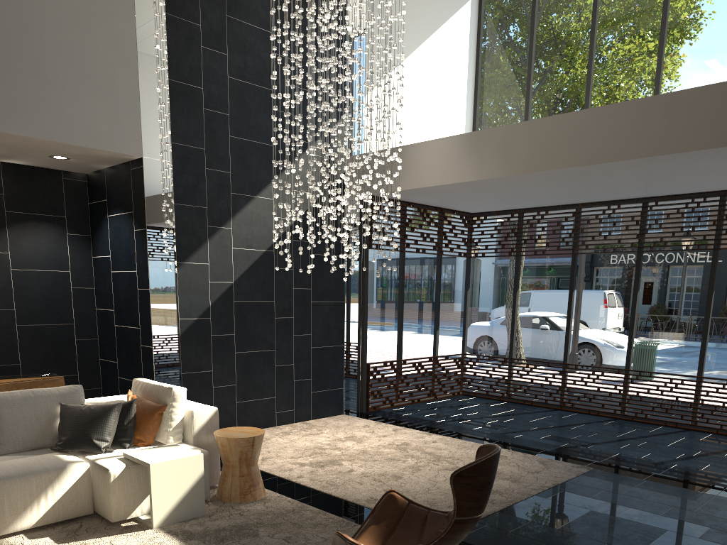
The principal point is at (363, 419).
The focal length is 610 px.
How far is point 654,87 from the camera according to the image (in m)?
7.34

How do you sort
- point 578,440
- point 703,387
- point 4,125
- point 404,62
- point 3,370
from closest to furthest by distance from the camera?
1. point 4,125
2. point 3,370
3. point 578,440
4. point 703,387
5. point 404,62

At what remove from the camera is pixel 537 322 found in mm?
8832

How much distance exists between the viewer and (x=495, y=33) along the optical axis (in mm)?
8685

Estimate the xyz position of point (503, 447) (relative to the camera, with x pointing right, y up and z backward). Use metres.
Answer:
(1.49, -0.30, -6.54)

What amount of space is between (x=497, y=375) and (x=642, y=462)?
3538mm

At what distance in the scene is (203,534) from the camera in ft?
13.3

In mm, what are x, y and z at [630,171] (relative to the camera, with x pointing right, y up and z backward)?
(2607, 2427, -5985)

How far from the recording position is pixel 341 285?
7.74m

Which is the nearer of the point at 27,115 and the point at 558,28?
the point at 27,115

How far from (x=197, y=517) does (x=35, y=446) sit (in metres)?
1.32

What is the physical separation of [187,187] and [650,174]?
181 inches

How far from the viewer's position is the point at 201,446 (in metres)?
4.83

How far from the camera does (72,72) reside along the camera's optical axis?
5.17 m

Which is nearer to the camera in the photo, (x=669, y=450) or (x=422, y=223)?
(x=669, y=450)

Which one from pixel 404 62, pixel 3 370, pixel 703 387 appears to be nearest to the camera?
pixel 3 370

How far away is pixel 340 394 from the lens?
802cm

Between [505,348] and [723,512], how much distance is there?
496cm

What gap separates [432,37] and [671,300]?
4700mm

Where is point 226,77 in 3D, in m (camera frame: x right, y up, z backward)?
(-1.38, 3.45, -6.18)

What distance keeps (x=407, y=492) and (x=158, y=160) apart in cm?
392

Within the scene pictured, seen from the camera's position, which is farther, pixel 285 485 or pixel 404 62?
pixel 404 62

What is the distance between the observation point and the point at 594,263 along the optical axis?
8.15 metres
